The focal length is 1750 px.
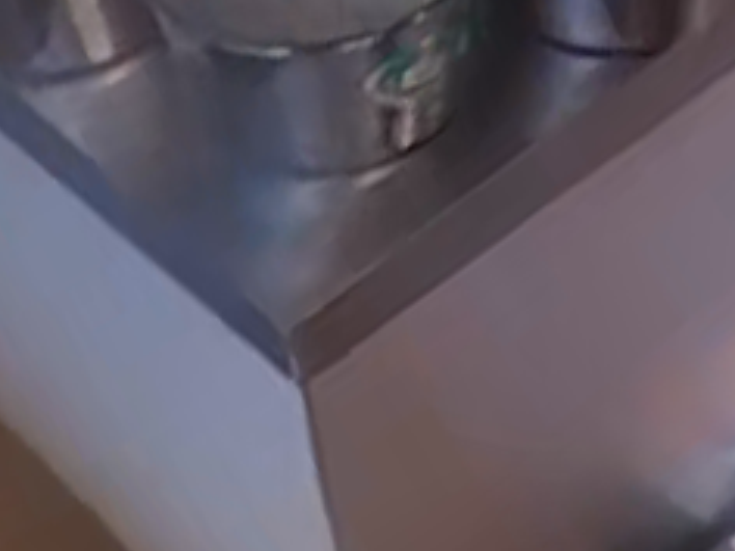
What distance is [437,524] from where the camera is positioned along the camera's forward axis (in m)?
1.23

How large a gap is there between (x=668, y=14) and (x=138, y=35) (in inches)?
10.28

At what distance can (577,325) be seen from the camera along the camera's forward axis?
1266 millimetres

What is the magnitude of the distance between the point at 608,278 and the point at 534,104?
0.39 m

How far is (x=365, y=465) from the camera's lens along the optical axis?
3.905ft

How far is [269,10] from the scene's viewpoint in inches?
36.97

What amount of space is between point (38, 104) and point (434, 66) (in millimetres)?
221

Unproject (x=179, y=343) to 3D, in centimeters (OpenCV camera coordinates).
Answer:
(-14.2, 5.3, 135.9)

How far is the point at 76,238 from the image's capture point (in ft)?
4.31

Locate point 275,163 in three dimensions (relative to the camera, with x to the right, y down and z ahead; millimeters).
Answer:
(-45, -55, 882)

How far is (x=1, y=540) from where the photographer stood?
1.65 meters

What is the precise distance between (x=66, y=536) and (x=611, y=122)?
0.93m

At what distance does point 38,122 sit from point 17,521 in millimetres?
817

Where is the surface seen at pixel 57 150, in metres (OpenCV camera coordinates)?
(-0.156, -0.062, 0.919)

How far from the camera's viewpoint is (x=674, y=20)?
86.1cm

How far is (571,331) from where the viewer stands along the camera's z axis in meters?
1.26

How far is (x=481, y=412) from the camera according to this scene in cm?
123.8
